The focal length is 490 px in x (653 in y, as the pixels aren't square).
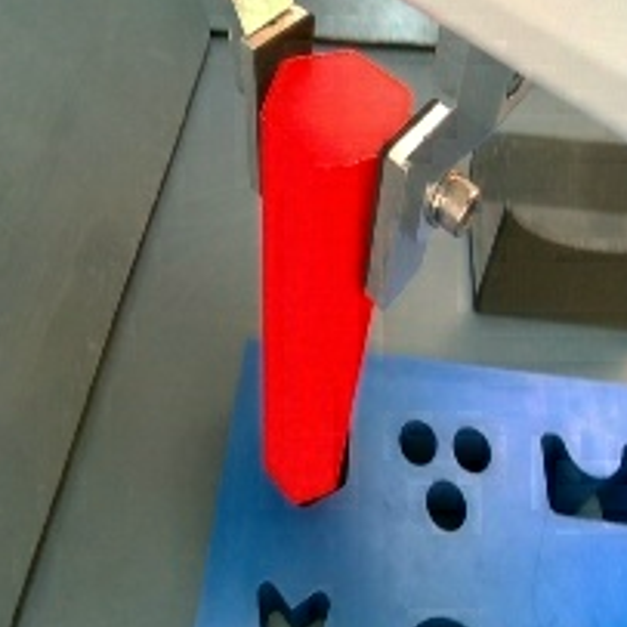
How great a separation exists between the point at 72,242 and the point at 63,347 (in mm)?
55

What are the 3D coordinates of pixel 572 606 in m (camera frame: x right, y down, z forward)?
(0.112, 0.095, 0.209)

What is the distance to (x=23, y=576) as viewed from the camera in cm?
25.5

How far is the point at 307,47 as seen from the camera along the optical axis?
0.451 feet

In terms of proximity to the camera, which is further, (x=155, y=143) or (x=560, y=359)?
(x=155, y=143)

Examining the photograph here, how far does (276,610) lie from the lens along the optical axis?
0.817 ft

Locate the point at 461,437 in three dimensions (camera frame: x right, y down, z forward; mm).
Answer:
(76, 48, 250)

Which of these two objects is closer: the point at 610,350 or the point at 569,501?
the point at 569,501

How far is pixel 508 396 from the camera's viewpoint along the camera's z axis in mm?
254

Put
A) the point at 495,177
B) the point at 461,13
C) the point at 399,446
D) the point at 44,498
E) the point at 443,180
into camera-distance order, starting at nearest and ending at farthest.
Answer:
1. the point at 461,13
2. the point at 443,180
3. the point at 399,446
4. the point at 44,498
5. the point at 495,177

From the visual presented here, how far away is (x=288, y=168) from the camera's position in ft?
0.391

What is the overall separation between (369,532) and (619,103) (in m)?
0.189

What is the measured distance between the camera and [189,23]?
0.461m

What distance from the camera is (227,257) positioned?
36.3 centimetres

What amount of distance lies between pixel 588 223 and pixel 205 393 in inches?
11.64

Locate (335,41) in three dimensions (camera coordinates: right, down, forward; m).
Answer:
(0.022, -0.205, 0.485)

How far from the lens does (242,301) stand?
0.345m

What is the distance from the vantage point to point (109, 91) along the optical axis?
1.198 ft

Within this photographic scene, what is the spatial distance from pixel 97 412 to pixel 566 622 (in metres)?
0.272

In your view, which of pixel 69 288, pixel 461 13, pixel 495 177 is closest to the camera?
pixel 461 13

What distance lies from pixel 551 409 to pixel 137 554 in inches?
9.11

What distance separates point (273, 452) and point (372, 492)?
6.0 cm

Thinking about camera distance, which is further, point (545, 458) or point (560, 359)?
point (560, 359)
